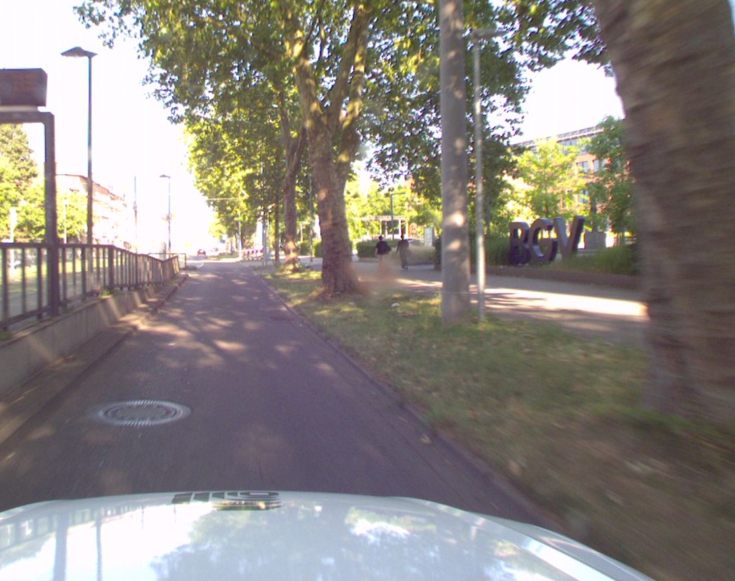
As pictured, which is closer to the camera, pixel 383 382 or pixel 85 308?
pixel 383 382

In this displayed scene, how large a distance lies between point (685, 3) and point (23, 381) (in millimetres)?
6219

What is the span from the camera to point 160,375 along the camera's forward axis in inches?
302

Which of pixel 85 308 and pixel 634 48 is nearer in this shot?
pixel 634 48

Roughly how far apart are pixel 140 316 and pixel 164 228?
52.3 feet

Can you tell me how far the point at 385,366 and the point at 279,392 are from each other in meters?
1.44

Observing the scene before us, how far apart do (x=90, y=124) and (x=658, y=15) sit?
9480 mm

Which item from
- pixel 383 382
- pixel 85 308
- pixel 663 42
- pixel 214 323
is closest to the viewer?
pixel 663 42

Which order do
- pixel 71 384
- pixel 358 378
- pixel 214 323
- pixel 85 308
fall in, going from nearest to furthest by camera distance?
1. pixel 71 384
2. pixel 358 378
3. pixel 85 308
4. pixel 214 323

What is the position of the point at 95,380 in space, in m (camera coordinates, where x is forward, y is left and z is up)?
(7.24, 3.19, -1.06)

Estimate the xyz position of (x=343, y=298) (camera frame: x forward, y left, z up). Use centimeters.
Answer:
(1643, 72, -20)

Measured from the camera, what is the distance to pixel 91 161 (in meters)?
10.9

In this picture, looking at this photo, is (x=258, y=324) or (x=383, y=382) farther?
(x=258, y=324)

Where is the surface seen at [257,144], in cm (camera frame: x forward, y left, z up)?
(3592, 630, 805)

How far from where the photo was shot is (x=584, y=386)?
6.37 metres

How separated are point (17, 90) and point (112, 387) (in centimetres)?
407

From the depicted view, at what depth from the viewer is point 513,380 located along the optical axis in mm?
6785

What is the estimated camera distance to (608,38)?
14.5 feet

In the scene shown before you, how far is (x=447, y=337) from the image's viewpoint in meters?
9.74

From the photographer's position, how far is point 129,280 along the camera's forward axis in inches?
579

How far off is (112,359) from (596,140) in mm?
34084

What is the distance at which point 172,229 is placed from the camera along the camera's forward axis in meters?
28.1

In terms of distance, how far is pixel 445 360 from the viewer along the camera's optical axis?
7.96m
